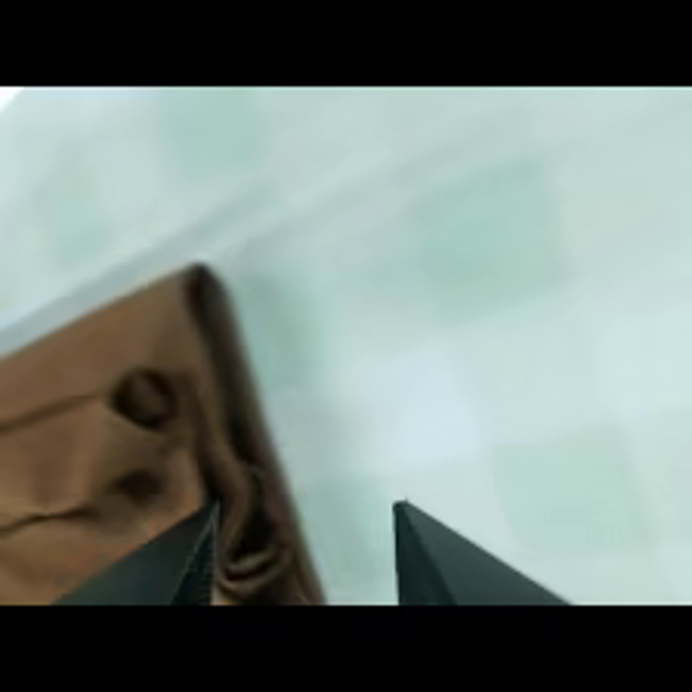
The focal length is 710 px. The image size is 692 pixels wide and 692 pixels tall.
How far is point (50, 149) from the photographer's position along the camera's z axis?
29.4 cm

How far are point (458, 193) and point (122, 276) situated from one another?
14.8 cm

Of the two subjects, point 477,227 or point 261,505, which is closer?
point 477,227

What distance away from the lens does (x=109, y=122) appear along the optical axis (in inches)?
10.71

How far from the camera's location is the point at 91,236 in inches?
11.63

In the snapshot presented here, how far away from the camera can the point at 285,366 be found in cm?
26.1

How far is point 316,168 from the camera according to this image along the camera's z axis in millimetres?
230

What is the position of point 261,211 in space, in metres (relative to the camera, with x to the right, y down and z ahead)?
(-0.014, -0.060, 0.246)

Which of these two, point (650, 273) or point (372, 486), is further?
point (372, 486)

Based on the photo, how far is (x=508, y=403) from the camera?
21.8cm

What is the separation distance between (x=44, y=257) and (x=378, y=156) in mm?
170

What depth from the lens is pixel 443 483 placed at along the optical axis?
24.0 cm

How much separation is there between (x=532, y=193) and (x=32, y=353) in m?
0.232

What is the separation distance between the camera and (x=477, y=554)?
0.157m

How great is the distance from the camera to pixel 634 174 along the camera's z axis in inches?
7.15

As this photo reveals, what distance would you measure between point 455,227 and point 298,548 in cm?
14.2

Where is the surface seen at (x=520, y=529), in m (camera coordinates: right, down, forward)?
(0.071, 0.047, 0.229)

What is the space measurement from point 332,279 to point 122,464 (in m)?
0.132

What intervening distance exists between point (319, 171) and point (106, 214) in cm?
10.2

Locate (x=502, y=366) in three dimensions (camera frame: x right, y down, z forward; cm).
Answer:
(6.1, -0.6, 21.6)

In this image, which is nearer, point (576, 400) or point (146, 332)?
point (576, 400)
